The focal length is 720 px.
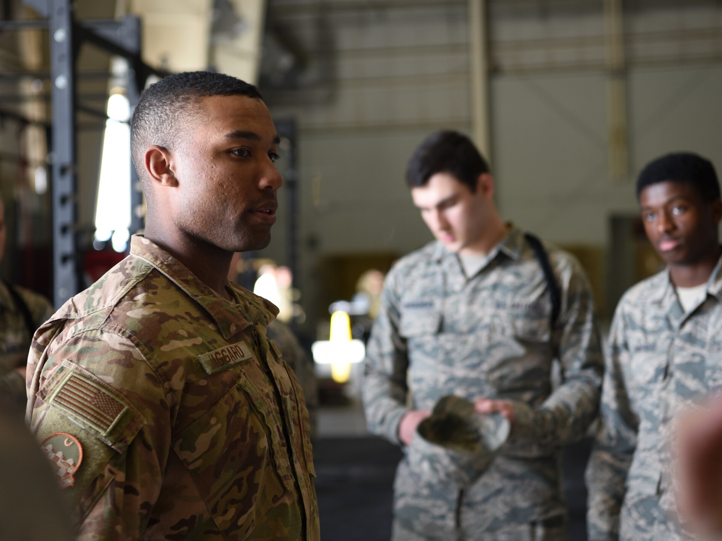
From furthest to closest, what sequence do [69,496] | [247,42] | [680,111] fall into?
[680,111] → [247,42] → [69,496]

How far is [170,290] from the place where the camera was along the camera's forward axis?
99 centimetres

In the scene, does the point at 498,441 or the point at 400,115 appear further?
the point at 400,115

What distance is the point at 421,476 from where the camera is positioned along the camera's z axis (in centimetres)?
198

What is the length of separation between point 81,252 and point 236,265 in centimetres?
59

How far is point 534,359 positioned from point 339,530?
270cm

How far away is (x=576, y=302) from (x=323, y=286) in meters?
10.3

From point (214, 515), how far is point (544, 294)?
52.8 inches

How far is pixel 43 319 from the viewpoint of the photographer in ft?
8.23

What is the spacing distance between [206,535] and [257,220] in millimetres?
444

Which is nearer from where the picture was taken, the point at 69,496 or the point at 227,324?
the point at 69,496

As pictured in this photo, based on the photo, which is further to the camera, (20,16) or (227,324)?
(20,16)

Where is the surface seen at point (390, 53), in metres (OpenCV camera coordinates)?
(0.48, -3.61, 11.94)

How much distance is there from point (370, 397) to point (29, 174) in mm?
5288

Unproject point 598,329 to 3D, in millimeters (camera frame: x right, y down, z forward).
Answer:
(666, 165, 2008)

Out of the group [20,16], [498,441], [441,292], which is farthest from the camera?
[20,16]

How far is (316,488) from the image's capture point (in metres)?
5.28

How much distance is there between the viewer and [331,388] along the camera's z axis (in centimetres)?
850

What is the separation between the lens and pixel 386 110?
39.5 feet

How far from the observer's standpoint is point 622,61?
10953 mm

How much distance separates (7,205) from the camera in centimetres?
592

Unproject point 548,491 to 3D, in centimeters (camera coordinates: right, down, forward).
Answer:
(51, 61, 196)

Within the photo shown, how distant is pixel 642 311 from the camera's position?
185 centimetres
